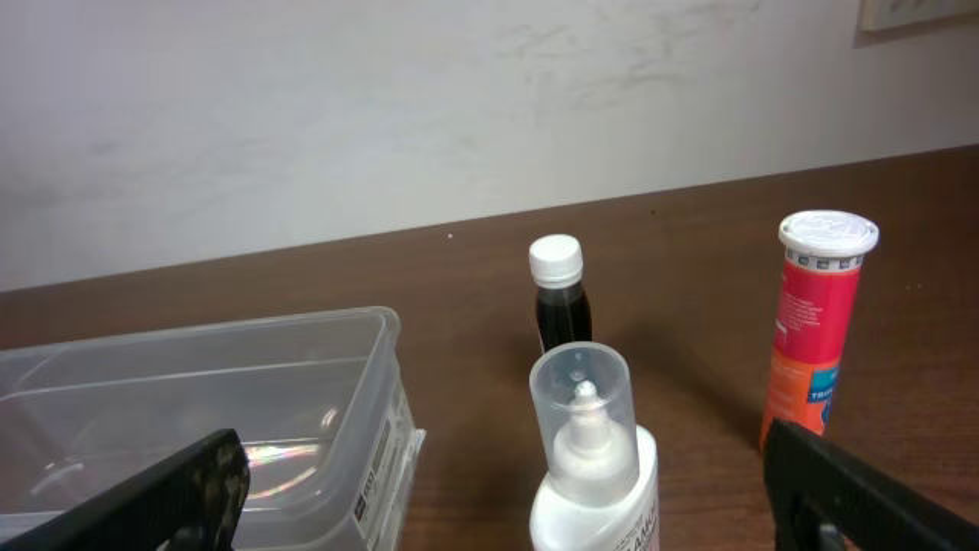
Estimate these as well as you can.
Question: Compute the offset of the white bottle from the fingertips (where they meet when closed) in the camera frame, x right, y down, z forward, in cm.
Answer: 3.7, 4.2, 6.8

